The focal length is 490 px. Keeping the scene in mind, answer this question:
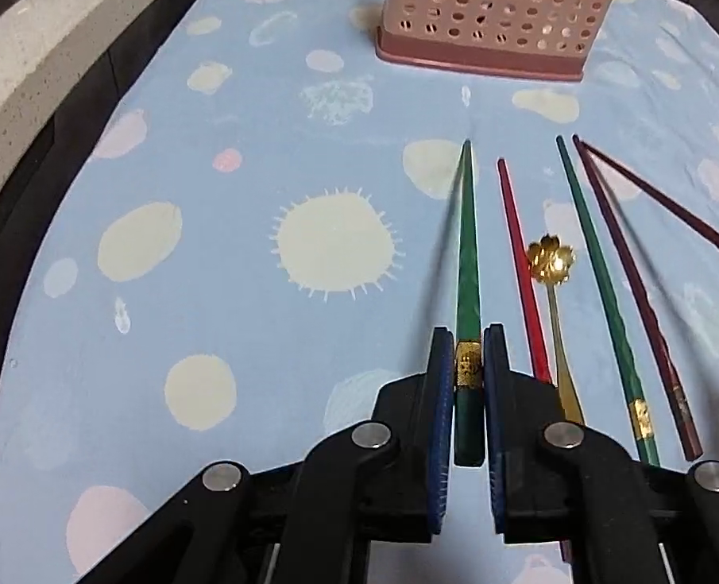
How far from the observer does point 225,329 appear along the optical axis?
22.2cm

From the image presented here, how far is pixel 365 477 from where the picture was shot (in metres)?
0.075

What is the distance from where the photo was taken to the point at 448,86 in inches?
13.21

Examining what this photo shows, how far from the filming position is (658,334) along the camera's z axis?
22.7 centimetres

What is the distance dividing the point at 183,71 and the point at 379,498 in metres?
0.345

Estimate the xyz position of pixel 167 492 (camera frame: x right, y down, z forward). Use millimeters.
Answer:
(-83, 84, 181)

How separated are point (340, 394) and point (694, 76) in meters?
0.484

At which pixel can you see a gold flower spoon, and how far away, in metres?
(550, 260), 0.243 metres

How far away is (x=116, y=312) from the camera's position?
0.222 metres

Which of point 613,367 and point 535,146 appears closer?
point 613,367

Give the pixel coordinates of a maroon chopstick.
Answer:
(638, 292)

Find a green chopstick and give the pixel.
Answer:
(467, 246)

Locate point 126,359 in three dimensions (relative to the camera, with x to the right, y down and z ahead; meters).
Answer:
(-0.110, 0.035, 0.210)

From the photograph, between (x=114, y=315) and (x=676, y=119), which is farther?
(x=676, y=119)

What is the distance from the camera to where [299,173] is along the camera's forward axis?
275 mm

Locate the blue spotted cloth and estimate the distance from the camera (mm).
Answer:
[213, 191], 264 mm

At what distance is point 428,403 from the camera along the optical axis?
9.0 cm

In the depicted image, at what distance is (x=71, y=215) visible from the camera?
0.252 metres

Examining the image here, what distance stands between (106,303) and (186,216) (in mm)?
65

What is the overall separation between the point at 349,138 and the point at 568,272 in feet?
0.507

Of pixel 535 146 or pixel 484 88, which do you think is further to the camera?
pixel 484 88
